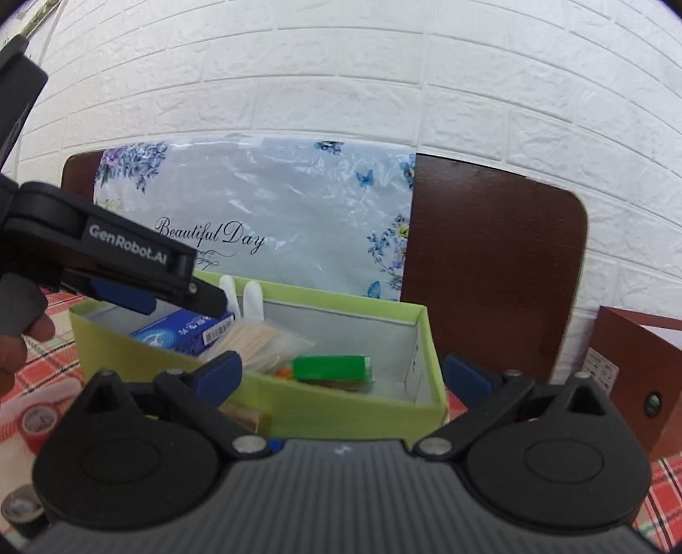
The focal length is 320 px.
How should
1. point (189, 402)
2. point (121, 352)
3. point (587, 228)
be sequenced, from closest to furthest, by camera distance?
point (189, 402), point (121, 352), point (587, 228)

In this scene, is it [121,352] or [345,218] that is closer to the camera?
[121,352]

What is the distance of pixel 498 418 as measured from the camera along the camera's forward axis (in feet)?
0.211

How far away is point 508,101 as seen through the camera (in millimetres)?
293

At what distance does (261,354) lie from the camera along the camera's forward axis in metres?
0.227

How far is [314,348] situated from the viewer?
31.6 cm

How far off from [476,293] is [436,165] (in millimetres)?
141

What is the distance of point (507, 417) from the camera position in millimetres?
68

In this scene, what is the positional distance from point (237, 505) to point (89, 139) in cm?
65.8

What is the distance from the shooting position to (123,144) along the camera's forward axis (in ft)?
1.284

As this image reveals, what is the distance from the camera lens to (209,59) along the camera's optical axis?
1.129ft

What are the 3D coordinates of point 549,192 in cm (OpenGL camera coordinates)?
(22.6, 9.3, -28.5)

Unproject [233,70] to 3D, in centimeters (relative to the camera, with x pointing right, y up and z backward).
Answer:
(-14.7, 27.9, -34.2)

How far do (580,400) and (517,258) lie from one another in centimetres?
26.7

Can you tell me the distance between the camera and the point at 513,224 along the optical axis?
298 mm

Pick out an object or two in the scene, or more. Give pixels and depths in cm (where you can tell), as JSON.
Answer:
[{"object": "dark wooden headboard", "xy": [495, 273], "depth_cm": 31.0}, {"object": "green packet", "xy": [330, 367]}, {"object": "red tape roll", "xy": [39, 420]}, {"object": "dark roll", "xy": [19, 507]}]

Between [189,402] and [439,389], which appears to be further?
[439,389]

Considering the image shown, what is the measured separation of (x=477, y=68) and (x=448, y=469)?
0.399 metres
